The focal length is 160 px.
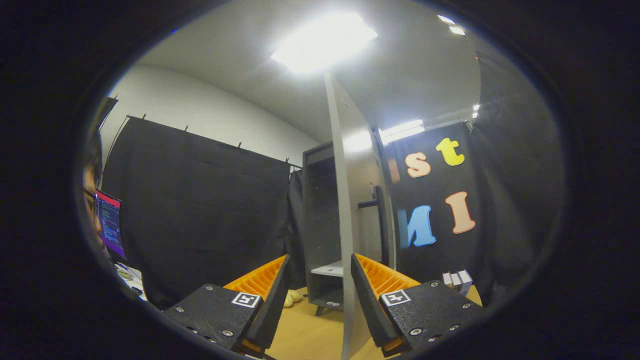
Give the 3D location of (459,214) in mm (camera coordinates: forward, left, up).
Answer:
(823, -921, -217)

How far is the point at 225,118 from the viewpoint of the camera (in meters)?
1.612

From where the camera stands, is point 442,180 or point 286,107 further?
point 286,107

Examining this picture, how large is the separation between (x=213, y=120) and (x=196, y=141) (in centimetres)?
56.0

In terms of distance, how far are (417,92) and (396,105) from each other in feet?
1.639

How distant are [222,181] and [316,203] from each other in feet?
3.057

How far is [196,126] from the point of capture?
124.8 centimetres

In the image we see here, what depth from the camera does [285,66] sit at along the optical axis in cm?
154.3

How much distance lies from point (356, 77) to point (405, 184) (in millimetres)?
1848

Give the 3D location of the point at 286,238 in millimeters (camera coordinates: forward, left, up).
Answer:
(1434, 350, -553)

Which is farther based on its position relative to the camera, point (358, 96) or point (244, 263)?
point (358, 96)

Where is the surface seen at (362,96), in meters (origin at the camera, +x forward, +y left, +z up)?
(2.143, -0.590, 1.602)

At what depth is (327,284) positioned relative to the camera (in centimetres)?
66.7

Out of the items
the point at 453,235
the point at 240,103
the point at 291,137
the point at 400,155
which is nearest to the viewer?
the point at 453,235

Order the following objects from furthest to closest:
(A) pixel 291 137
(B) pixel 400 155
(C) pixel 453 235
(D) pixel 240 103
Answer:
(A) pixel 291 137, (D) pixel 240 103, (B) pixel 400 155, (C) pixel 453 235

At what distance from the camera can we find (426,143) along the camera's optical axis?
1157 millimetres

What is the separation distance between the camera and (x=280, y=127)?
242.2 cm

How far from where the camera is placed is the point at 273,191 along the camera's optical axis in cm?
156.7

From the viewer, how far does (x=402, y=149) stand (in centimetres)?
129.1

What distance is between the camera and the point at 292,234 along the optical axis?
143.4 centimetres

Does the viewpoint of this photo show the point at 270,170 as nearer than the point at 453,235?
No

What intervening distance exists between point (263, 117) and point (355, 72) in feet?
5.116

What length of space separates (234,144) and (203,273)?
58.93 inches
